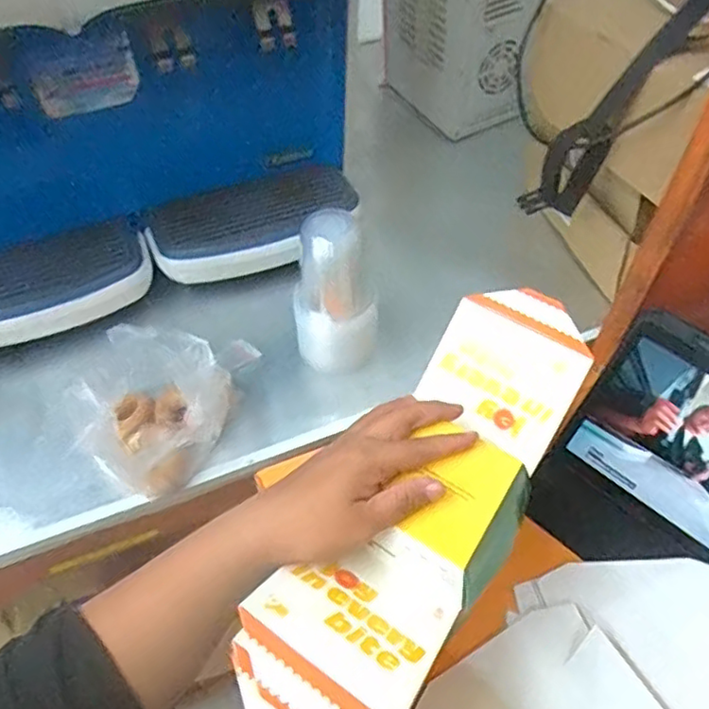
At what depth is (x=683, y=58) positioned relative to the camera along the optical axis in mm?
577

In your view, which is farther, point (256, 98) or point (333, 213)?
point (256, 98)

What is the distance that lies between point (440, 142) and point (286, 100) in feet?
1.11

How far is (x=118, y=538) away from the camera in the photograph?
0.66m

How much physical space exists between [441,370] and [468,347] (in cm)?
2.8

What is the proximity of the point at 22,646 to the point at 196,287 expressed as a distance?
0.49 metres

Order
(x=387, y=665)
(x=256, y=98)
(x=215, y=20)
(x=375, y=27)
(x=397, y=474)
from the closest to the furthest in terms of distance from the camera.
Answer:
(x=387, y=665)
(x=397, y=474)
(x=215, y=20)
(x=256, y=98)
(x=375, y=27)

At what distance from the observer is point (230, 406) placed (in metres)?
0.66

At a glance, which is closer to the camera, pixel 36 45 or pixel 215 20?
pixel 36 45

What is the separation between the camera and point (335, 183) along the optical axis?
81.5 cm

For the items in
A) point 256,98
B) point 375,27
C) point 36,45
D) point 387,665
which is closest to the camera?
point 387,665

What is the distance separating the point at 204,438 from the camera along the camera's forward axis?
61.8cm

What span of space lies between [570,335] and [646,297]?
6.70 inches

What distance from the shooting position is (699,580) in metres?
0.55

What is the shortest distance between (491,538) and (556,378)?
0.436 feet

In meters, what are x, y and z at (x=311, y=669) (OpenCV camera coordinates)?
(-0.024, 0.173, 0.345)

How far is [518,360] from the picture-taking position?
48.5cm

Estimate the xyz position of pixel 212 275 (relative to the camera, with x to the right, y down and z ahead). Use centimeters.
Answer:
(-17.5, -9.7, 77.6)

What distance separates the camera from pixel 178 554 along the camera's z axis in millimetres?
402

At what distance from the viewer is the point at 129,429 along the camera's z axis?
644 mm

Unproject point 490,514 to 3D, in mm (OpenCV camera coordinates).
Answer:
(90, 106, 416)

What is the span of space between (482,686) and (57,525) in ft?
1.35

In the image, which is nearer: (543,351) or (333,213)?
(543,351)
